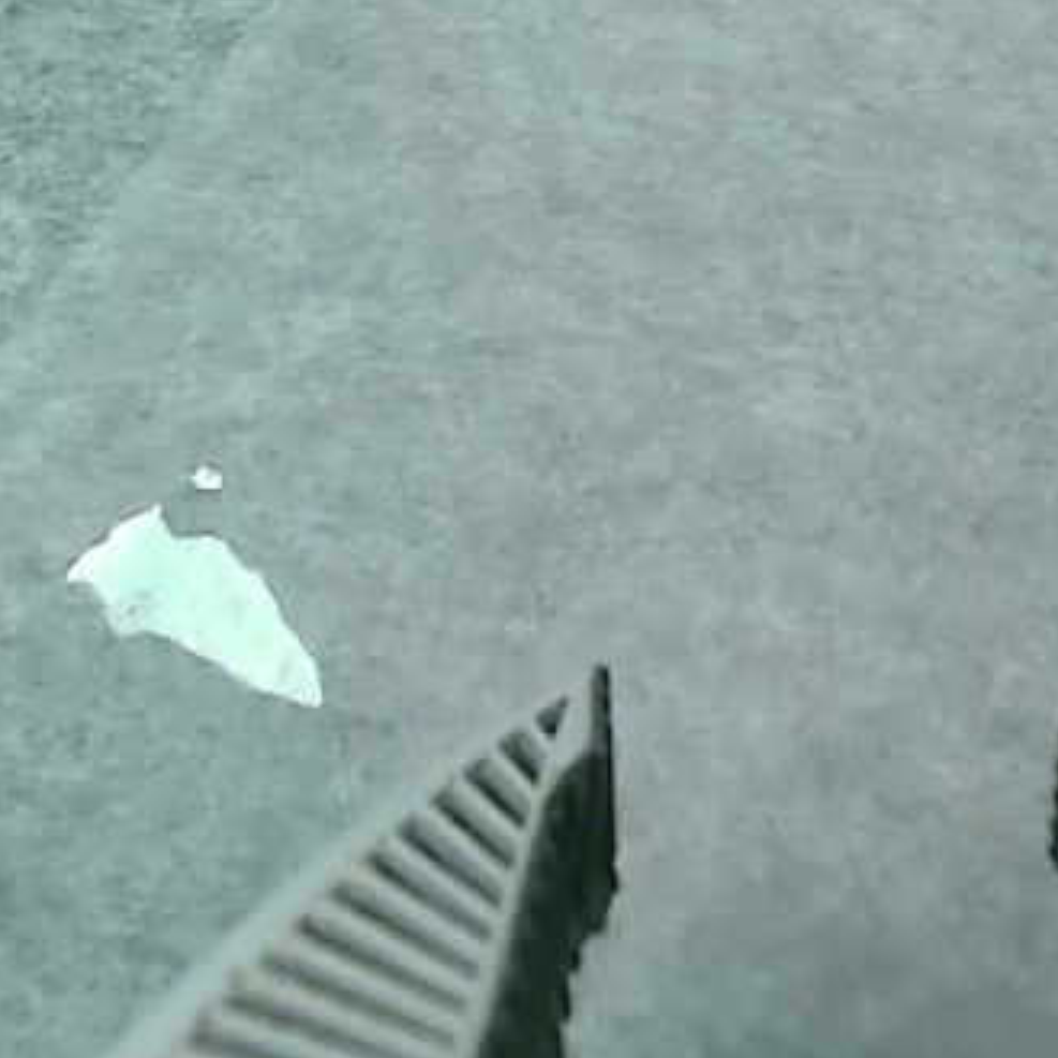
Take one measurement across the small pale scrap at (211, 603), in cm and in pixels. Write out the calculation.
Actual size ~ 1.6 cm
Endpoints: (187, 650), (236, 556)
Apparent size = sqrt((236 - 187)**2 + (650 - 556)**2) = 106 px
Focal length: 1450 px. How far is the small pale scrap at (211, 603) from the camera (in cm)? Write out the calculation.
Distance from the camera = focal length * actual size / apparent size = 1450 * 1.6 / 106 = 21.9 cm
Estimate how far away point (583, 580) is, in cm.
22.9
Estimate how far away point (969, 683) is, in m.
0.224
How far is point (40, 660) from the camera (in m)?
0.213
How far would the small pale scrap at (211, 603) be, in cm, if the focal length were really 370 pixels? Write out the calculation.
Distance from the camera = focal length * actual size / apparent size = 370 * 1.6 / 106 = 5.6 cm
